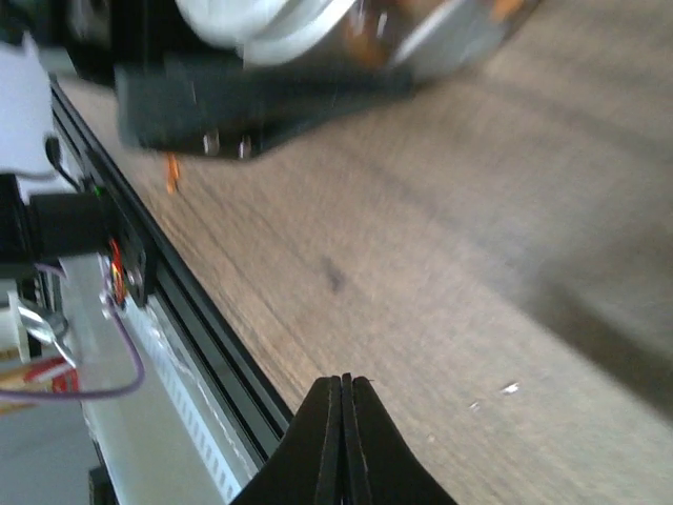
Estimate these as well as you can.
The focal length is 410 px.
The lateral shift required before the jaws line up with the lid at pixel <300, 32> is 9 mm to the left.
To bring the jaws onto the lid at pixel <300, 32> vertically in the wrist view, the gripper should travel 77 mm up.
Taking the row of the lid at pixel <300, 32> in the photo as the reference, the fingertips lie below it.
